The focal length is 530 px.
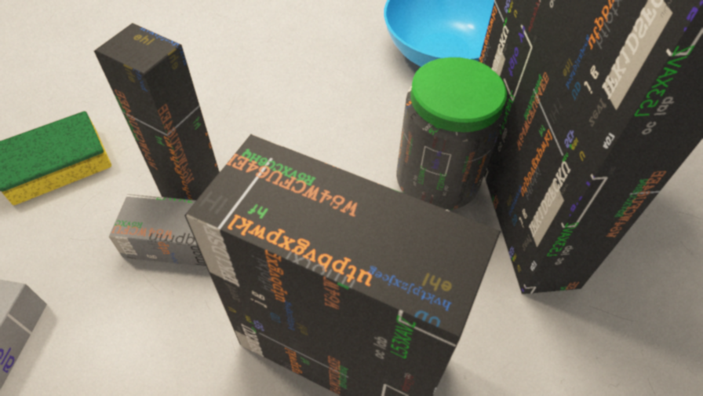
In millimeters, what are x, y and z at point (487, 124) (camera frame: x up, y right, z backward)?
(58, 108, -422)

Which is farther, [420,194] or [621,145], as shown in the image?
[420,194]

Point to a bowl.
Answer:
(438, 27)

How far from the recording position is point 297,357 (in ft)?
1.249

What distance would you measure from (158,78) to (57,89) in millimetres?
307

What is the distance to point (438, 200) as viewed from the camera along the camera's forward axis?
1.611 feet

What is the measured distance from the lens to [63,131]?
1.722 feet

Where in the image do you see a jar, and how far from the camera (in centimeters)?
(449, 130), 42.1 centimeters

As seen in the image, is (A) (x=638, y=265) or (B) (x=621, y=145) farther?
(A) (x=638, y=265)

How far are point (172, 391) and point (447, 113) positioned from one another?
30.1 centimetres

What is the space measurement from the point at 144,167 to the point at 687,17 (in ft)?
1.539

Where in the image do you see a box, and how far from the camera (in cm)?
(338,271), 26.0 cm

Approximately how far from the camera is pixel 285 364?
0.410 meters

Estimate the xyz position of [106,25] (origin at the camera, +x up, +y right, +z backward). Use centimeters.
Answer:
(21.7, -30.8, -66.9)

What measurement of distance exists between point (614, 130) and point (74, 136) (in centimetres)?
47.5

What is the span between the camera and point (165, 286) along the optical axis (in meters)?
0.460

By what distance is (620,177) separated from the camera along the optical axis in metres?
0.330

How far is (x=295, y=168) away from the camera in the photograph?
0.297 m

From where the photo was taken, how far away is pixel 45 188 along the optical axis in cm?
51.0
